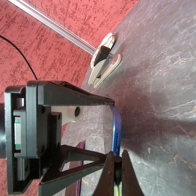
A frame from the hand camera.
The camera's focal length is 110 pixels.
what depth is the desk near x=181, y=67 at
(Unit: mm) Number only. 129
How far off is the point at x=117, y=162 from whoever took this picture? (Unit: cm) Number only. 8.1
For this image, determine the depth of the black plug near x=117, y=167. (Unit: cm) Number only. 8.0
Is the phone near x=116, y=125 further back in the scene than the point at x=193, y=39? no
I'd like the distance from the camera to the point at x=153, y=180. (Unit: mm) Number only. 116
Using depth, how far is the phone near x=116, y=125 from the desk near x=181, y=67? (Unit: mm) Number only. 114
